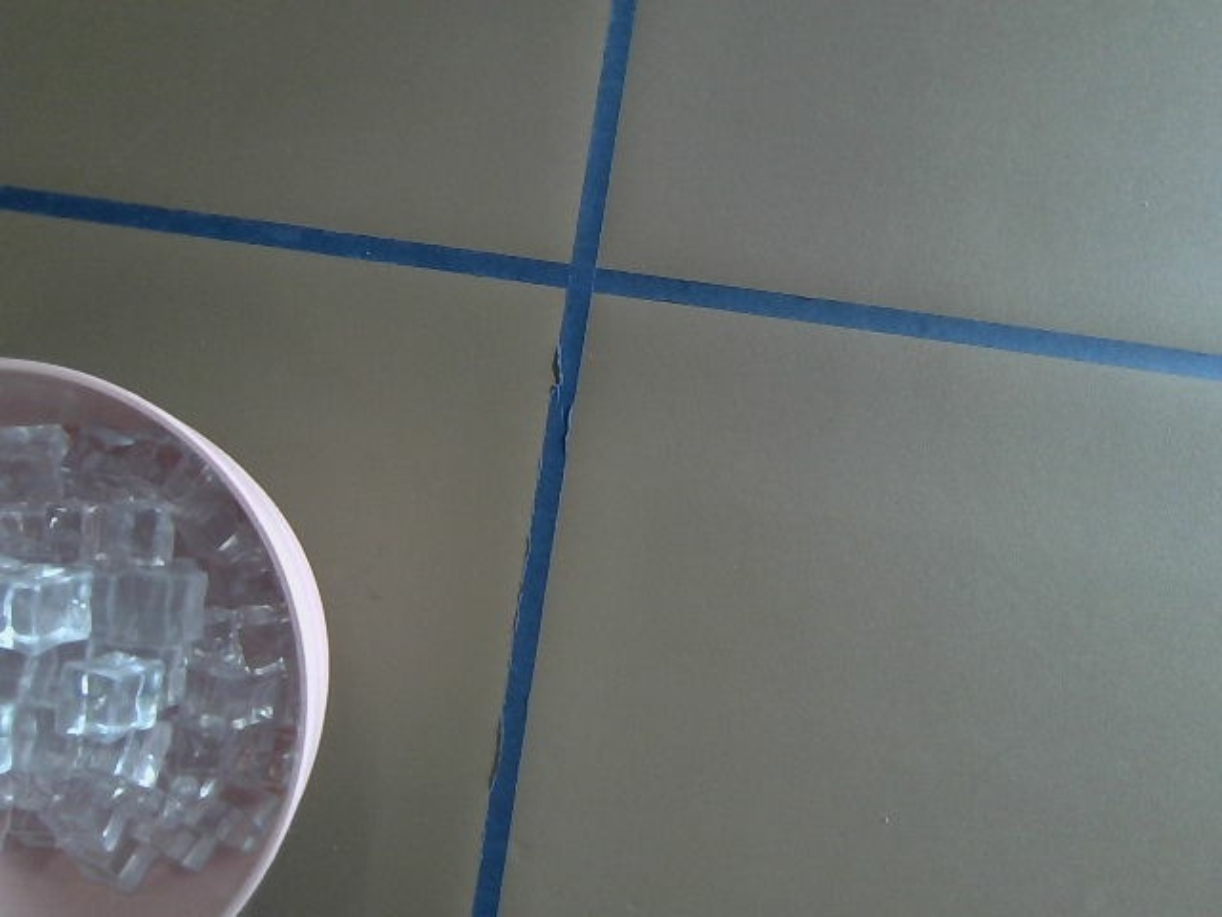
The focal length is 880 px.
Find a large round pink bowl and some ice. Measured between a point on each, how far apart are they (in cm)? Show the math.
Large round pink bowl: pixel (41, 392), depth ≈ 28.8 cm
Ice: pixel (107, 692), depth ≈ 29.7 cm
Offset across the image ≈ 10.2 cm
Depth offset = 29.7 - 28.8 = 0.9 cm
Total distance = √(offset across the image² + depth offset²) = √(10.2² + 0.9²) = 10.2 cm
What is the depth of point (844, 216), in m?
0.36
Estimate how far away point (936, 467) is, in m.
0.35
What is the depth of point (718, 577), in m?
0.36
